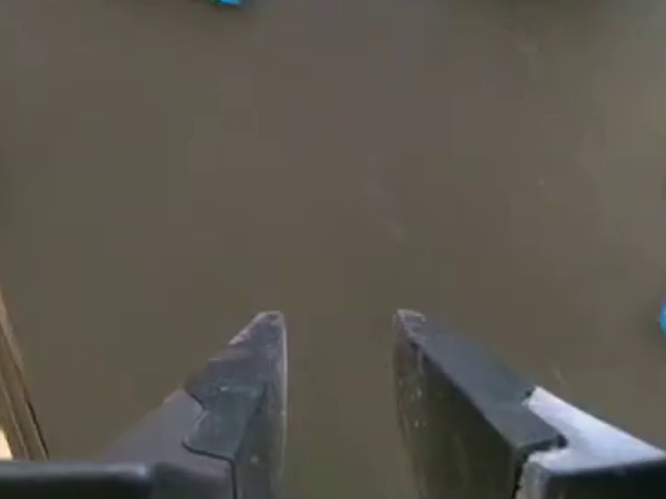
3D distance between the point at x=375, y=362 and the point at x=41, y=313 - 17.1 cm
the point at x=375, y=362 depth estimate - 25.5 cm
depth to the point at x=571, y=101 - 23.7 cm
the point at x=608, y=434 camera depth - 6.6 cm
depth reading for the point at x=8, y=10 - 29.5 cm
